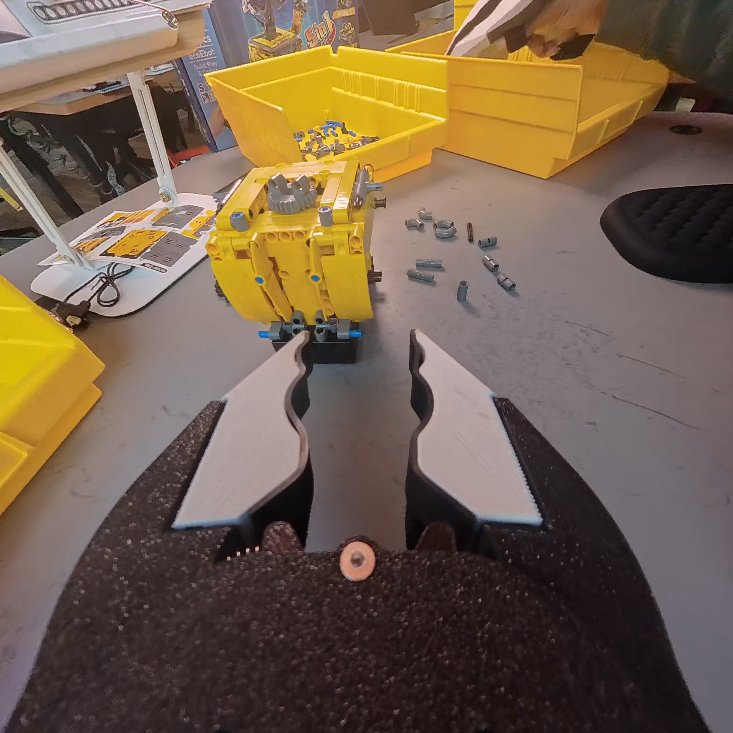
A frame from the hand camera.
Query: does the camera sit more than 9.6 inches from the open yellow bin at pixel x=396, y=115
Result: yes
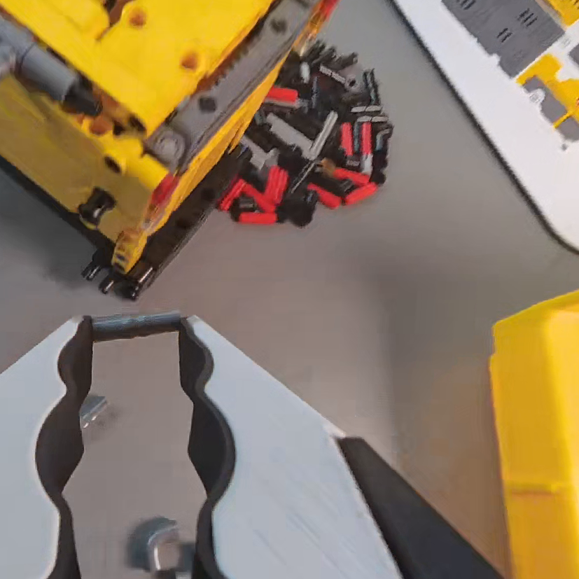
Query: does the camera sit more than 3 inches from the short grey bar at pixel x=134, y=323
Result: yes
